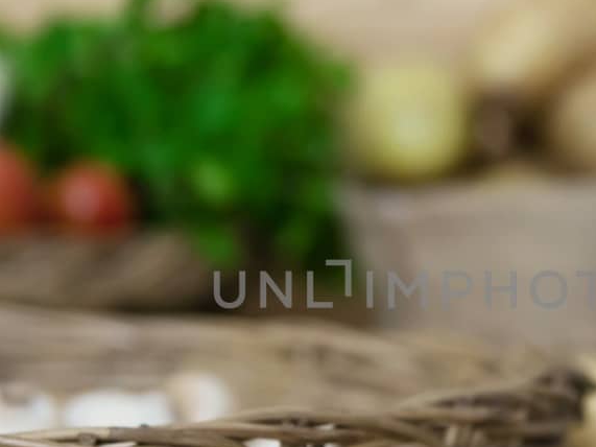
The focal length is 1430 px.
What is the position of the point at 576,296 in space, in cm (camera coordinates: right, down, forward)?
(28, 7, 144)

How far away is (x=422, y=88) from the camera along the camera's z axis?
1541mm

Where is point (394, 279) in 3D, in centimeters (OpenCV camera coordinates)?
(10, 6, 151)

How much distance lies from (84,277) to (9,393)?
1.55ft

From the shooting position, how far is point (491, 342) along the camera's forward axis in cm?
145

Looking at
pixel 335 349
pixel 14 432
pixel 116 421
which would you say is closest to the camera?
pixel 14 432

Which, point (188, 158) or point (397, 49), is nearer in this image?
point (188, 158)

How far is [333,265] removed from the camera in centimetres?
165

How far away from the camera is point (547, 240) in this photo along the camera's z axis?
56.7 inches

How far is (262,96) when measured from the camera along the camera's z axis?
1.46 meters

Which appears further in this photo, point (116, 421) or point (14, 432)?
point (116, 421)

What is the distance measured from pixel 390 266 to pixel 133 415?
754mm

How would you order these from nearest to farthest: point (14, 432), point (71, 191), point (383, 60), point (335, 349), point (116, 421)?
1. point (14, 432)
2. point (116, 421)
3. point (335, 349)
4. point (71, 191)
5. point (383, 60)

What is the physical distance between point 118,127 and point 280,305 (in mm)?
401

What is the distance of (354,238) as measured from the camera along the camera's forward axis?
155cm

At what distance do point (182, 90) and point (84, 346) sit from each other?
1.78ft

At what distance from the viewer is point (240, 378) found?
0.97m

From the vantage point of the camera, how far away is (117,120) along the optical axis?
149 centimetres

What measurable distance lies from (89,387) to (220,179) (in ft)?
1.52

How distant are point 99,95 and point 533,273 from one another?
482 mm

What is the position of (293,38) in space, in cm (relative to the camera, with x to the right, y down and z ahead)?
(0, -20, 157)

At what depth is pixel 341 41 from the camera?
185 centimetres
